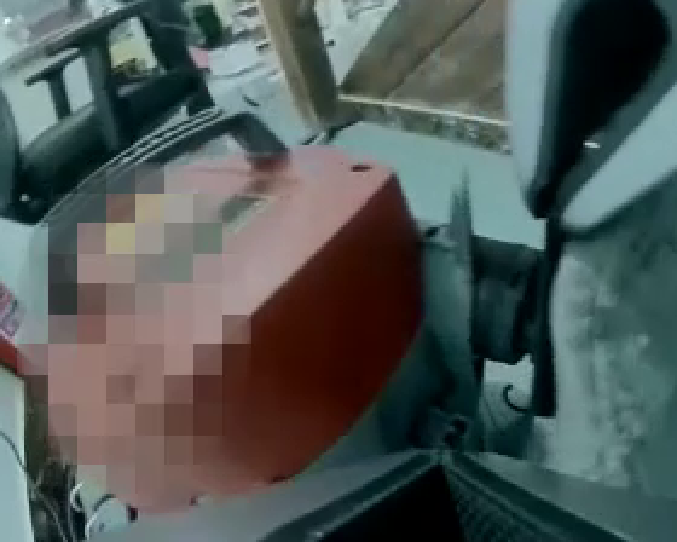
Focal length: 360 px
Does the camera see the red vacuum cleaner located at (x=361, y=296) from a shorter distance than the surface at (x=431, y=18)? yep
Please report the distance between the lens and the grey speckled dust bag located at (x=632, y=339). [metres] It's about 0.117 metres away.
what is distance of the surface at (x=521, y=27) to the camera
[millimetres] I'd estimate 116 millimetres.
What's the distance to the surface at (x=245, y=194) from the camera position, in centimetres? 19.8 centimetres, roughly.
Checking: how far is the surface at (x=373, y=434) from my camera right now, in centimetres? 16.1 centimetres, roughly.
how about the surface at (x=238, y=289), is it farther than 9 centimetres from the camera yep
